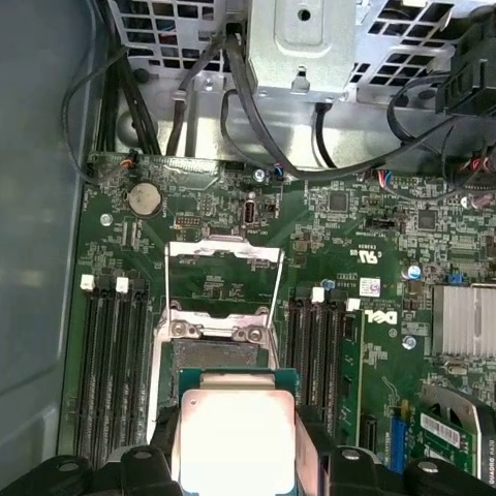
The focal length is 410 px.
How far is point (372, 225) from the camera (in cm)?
25.3
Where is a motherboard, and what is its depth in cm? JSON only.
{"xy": [403, 307], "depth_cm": 25.4}
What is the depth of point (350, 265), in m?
0.257
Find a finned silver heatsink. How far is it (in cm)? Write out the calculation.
Location: (474, 317)
Endpoints: (473, 286), (473, 355)
Apparent size = 355 − 286 = 69 px
Physical size ≈ 4.1 cm
Distance = focal length × physical size / apparent size = 410 × 4.1 / 69 = 24.4 cm
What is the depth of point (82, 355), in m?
0.245
